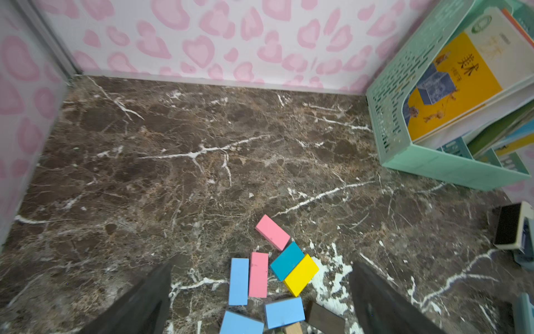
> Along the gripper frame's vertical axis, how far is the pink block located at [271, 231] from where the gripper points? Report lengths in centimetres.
16.5 cm down
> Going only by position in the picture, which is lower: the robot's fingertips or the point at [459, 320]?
the point at [459, 320]
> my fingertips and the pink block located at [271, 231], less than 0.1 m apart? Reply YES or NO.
NO
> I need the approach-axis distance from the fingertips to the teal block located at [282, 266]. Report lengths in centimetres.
15.0 cm
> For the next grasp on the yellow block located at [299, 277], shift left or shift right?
right
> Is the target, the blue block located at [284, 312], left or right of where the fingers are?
right
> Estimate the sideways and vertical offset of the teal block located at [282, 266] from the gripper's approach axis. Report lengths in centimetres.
3.7 cm right, 19.8 cm down
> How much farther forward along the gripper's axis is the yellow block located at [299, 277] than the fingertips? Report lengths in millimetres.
140 mm
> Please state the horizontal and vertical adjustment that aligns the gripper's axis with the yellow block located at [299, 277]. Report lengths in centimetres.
6.4 cm right, 21.2 cm down
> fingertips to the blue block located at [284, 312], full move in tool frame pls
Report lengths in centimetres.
3.6 cm right, 23.2 cm down, 10.1 cm forward
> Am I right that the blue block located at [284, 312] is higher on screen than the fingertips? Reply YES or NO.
NO
